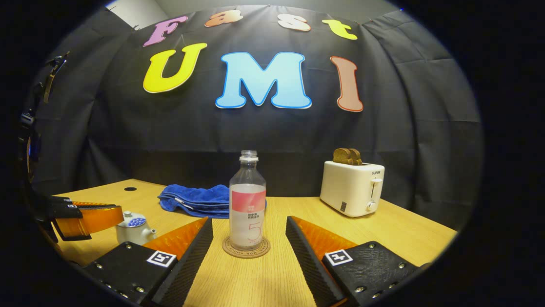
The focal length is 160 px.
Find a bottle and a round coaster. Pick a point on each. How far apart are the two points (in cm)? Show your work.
Bottle: pixel (247, 184), depth ≈ 23.1 cm
Round coaster: pixel (260, 251), depth ≈ 24.1 cm
Gap across the image ≈ 15.7 cm
Depth gap = 24.1 − 23.1 = 1.0 cm
Total distance = √(gap across the image² + depth gap²) = √(15.7² + 1.0²) = 15.7 cm
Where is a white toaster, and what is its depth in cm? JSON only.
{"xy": [351, 181], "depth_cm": 35.0}
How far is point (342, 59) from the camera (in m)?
0.522
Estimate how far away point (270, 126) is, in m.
0.548
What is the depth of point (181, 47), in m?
0.576
